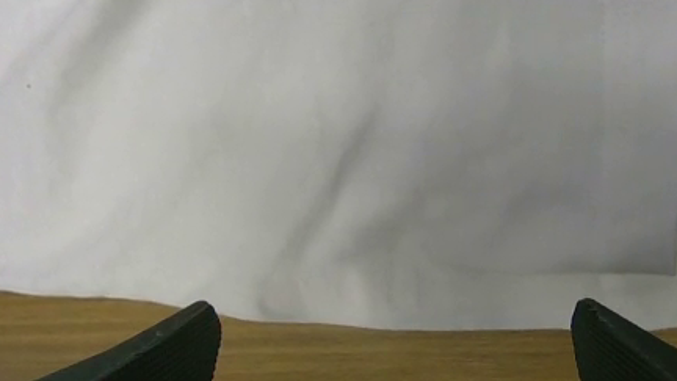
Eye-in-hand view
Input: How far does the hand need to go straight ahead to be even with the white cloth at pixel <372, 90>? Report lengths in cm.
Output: 6.6 centimetres.
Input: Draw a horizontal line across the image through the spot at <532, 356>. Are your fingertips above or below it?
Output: Above.
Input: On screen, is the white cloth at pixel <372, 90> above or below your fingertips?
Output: Above.
